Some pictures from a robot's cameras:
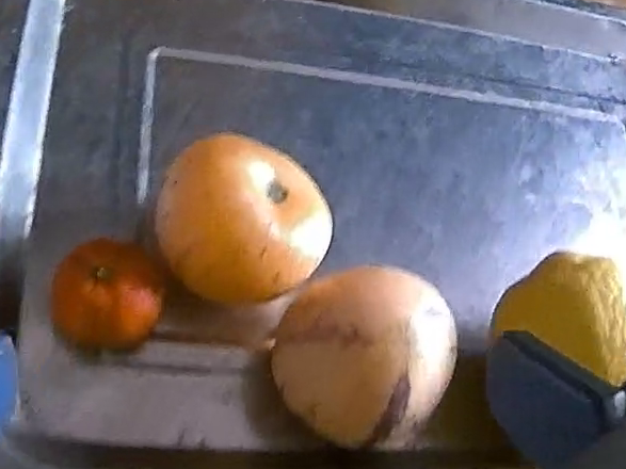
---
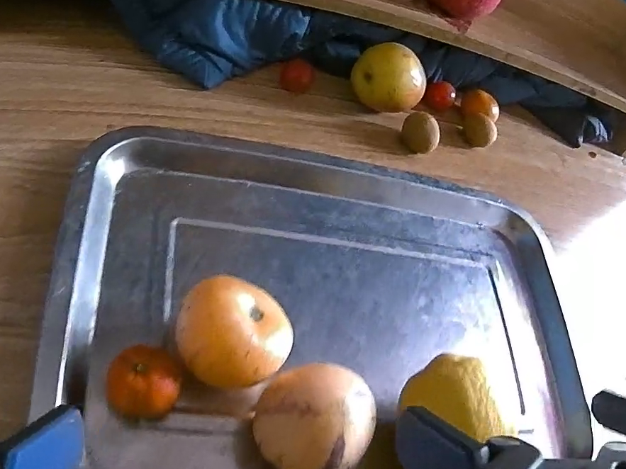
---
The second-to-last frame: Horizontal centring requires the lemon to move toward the left.
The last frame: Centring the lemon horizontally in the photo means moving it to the left.
